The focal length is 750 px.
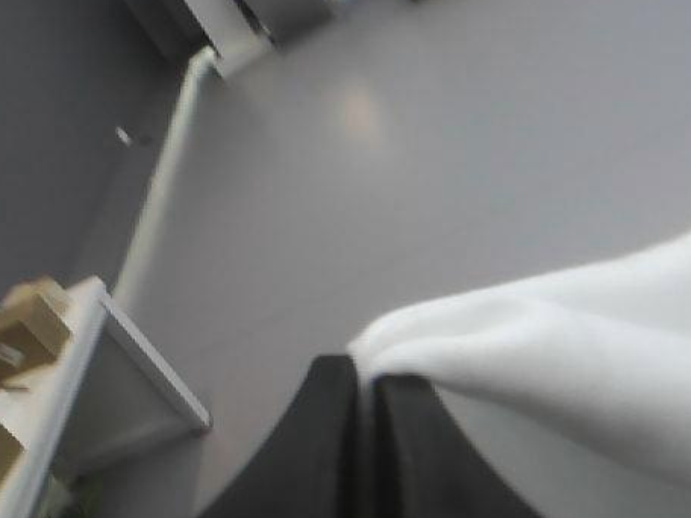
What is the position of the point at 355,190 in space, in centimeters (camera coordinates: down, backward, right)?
(-26.7, -287.4, 3.8)

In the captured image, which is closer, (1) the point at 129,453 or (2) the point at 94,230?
(1) the point at 129,453

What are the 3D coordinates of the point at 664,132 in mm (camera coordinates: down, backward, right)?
(-367, -2141, 924)

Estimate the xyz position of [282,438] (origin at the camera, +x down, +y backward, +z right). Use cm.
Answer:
(2.1, -9.1, -0.7)

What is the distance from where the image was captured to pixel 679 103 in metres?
2.200

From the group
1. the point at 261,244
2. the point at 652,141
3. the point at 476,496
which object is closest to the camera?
the point at 476,496

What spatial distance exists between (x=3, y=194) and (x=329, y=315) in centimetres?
164.7

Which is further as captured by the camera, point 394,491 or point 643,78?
point 643,78

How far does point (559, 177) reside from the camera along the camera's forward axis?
224.1cm

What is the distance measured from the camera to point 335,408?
3.86 inches

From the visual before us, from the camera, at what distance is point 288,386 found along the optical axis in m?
2.226

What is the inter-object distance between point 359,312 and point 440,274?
0.909 feet

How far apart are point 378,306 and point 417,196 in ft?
1.698

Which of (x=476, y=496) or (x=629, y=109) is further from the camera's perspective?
(x=629, y=109)

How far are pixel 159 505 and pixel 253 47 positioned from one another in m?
3.428

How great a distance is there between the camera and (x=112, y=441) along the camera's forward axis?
235.4cm

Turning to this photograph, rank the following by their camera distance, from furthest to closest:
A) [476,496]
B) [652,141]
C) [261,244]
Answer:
[261,244] → [652,141] → [476,496]

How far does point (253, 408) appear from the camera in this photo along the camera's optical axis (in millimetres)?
2248

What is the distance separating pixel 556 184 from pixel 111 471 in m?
1.620

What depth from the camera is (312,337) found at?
7.654 feet

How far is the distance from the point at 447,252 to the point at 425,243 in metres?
0.117

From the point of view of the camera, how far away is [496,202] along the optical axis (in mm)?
2325

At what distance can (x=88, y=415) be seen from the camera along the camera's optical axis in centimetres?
229.0
